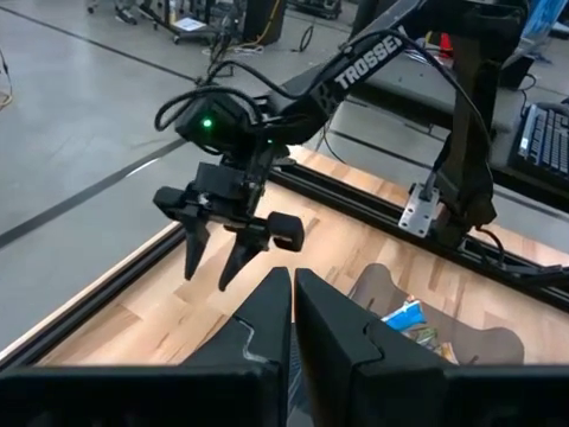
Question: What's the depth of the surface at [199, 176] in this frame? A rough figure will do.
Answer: 42 cm

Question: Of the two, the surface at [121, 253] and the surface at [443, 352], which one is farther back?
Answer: the surface at [121, 253]

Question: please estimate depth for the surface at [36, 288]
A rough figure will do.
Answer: 142 cm

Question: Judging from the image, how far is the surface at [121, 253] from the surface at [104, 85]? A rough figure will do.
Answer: 183 cm

